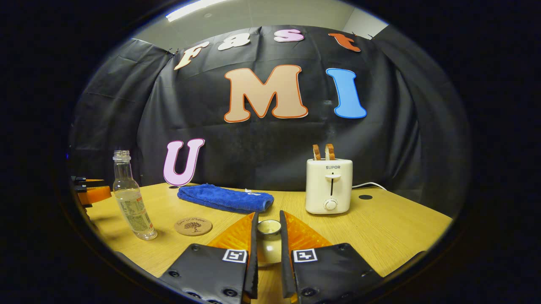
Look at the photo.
Ranking point x=342, y=85 and point x=205, y=80 by depth, the farther comes out as point x=205, y=80.
The distance from the camera to point x=168, y=103 is 62.0 centimetres.
When point x=216, y=228 and point x=373, y=171 are compared by camera distance, the farther is point x=373, y=171.
As far as I can tell, point x=219, y=81 is 60.5 centimetres from the camera.
From the lens, point x=306, y=60 is about 54.6 centimetres away.
